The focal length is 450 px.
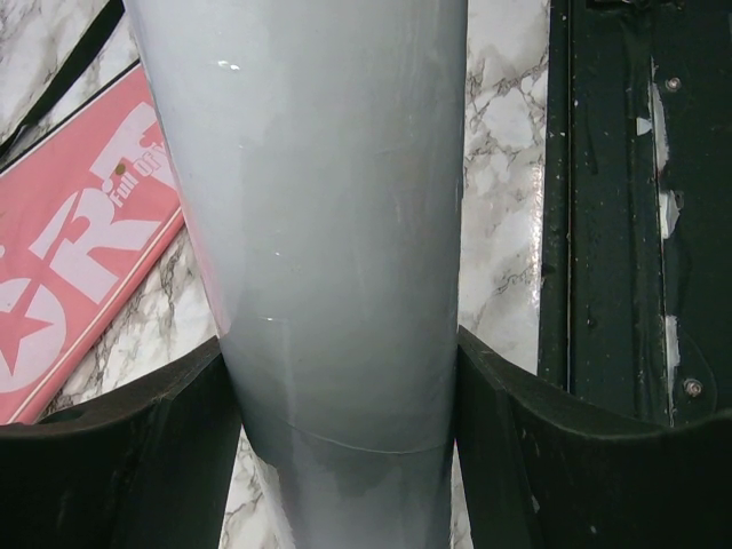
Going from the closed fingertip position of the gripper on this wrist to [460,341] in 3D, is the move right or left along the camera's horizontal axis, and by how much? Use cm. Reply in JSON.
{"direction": "right", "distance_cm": 3.2}

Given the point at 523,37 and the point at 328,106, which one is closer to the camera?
the point at 328,106

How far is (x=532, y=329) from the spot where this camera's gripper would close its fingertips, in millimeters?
221

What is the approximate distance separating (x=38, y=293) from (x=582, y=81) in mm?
499

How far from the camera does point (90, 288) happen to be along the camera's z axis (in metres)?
0.37

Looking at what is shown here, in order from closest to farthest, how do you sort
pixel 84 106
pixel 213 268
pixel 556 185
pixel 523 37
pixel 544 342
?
pixel 213 268 < pixel 544 342 < pixel 556 185 < pixel 523 37 < pixel 84 106

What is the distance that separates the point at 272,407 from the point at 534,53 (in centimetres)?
40.4

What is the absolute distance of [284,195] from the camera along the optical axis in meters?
0.07

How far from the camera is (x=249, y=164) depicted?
0.07 meters

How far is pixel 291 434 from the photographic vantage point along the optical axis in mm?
101

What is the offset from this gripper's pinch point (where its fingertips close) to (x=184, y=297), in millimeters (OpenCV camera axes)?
(-149, -4, 228)

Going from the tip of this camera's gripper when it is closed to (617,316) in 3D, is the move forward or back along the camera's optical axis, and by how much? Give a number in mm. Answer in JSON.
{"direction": "forward", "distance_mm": 174}

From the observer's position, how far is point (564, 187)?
0.36 metres

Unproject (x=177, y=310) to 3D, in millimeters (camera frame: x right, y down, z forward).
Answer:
(-161, 26, 375)

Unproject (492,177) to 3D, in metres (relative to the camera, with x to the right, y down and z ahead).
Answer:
(0.100, -0.083, 0.365)

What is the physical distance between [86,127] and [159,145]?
0.274ft

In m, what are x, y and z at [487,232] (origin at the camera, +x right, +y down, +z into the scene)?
(0.094, -0.037, 0.353)

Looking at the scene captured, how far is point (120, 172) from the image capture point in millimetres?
403

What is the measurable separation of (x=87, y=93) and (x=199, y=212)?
0.49 meters

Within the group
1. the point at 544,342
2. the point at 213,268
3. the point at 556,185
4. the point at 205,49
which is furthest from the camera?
the point at 556,185

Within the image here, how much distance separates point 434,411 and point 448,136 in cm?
6.3

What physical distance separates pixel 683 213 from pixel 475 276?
6.36 inches

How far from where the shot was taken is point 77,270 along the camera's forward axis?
38.2 cm

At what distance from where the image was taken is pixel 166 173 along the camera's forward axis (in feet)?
1.30

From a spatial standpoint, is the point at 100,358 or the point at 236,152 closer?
the point at 236,152

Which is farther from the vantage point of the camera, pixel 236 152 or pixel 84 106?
pixel 84 106

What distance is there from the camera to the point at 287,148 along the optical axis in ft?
0.24
